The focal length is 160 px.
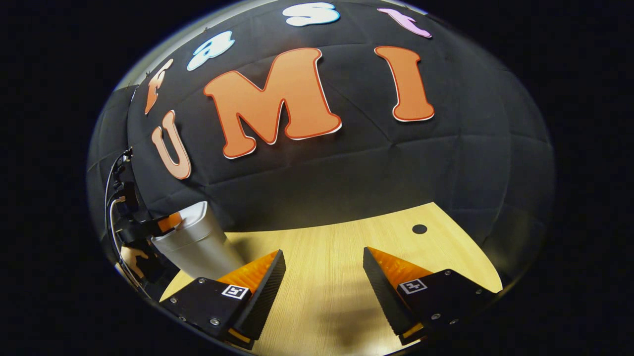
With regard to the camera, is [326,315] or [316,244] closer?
[326,315]

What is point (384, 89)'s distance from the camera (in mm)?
364

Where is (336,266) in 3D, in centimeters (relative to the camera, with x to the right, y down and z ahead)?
(7.2, 25.8, 45.6)

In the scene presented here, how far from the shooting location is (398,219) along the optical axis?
587 mm

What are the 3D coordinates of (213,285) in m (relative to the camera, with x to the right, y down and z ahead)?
(-0.061, 0.064, 0.069)

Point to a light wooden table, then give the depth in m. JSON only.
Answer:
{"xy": [322, 277], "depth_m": 0.427}

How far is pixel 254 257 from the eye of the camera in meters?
0.568

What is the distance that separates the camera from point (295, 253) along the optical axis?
55.2 centimetres

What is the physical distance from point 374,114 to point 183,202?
934 mm

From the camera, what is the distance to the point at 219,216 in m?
0.666

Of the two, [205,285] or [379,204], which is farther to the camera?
[379,204]

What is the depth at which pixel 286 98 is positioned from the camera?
0.391 metres

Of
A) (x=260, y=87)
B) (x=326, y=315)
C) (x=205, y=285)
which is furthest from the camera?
(x=260, y=87)

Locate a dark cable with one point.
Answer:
(108, 185)

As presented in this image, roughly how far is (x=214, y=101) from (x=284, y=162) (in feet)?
1.168

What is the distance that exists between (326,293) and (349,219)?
0.365 metres

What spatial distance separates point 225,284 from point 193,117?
0.632 m

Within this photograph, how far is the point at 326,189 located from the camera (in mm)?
571

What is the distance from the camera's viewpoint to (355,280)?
38.5 centimetres
